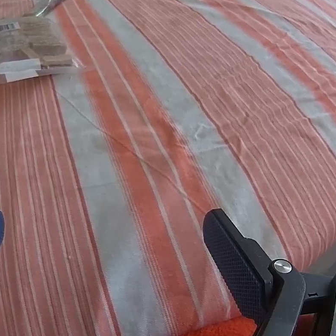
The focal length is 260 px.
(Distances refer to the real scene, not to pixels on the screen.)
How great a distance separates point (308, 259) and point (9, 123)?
257mm

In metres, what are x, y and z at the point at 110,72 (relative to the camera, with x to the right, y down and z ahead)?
(-0.052, -0.088, 0.229)

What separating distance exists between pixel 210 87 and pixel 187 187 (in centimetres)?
9.5

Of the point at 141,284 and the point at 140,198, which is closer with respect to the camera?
the point at 141,284

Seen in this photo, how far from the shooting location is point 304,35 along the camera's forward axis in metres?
0.265

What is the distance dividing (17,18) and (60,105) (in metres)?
0.138

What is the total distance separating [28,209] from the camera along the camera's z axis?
16.1 cm

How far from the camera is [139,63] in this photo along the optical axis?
0.773 ft

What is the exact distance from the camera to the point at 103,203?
0.542 ft

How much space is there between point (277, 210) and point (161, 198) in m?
0.079

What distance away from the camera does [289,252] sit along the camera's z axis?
0.149m

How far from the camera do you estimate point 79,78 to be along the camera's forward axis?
0.742ft

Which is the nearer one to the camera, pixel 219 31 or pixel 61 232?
pixel 61 232

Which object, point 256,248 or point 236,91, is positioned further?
point 236,91

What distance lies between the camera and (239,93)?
215 millimetres

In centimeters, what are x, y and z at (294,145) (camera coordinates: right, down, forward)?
(10.0, -1.4, 18.8)

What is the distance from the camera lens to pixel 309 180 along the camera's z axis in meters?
0.173

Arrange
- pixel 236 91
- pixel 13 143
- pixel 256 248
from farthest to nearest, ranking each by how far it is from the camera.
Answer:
pixel 236 91 → pixel 13 143 → pixel 256 248

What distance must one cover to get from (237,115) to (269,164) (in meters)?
0.048

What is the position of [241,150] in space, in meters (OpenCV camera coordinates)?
(0.054, -0.011, 0.186)

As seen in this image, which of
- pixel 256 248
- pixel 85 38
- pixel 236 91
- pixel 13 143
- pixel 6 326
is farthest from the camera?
pixel 85 38

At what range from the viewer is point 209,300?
137 millimetres

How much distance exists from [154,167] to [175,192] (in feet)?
0.077
